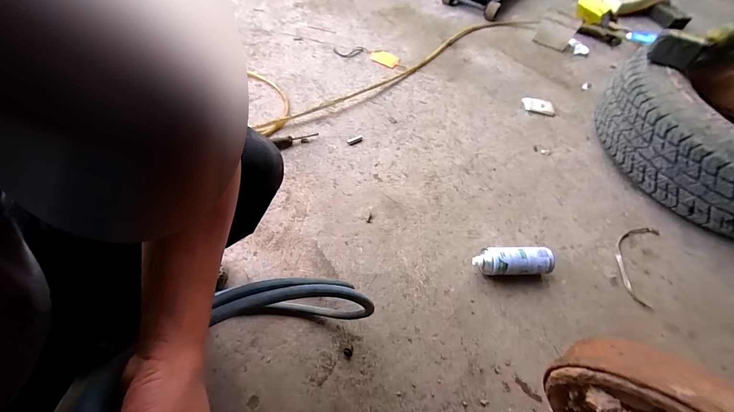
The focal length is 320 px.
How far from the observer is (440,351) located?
2.181 ft

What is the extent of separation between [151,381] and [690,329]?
41.25 inches

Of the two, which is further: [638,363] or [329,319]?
[329,319]

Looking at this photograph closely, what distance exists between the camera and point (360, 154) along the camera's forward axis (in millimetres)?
934

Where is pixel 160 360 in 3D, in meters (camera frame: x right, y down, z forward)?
(-0.169, 0.127, 0.260)

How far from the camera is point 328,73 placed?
111.5cm

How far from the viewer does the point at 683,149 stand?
0.786 m

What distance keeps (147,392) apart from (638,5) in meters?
2.102

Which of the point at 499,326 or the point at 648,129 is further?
the point at 648,129

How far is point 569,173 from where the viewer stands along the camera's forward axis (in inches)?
37.52

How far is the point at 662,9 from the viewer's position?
1382mm

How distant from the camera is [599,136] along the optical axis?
39.98 inches

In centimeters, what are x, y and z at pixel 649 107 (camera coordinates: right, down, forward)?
(74.2, -25.9, 83.7)

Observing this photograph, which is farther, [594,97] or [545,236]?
[594,97]

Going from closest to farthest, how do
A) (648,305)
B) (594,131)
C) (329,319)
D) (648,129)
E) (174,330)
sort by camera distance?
(174,330) → (329,319) → (648,305) → (648,129) → (594,131)

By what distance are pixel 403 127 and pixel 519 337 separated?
0.657 metres

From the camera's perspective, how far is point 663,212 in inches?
35.31

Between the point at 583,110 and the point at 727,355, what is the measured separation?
30.14 inches

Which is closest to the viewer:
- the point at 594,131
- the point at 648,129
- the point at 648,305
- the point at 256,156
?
the point at 256,156

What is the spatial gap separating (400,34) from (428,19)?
0.587 feet

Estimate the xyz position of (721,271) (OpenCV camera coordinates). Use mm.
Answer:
(907, 168, 814)

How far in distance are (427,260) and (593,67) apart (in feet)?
3.732

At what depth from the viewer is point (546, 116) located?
1.089 meters
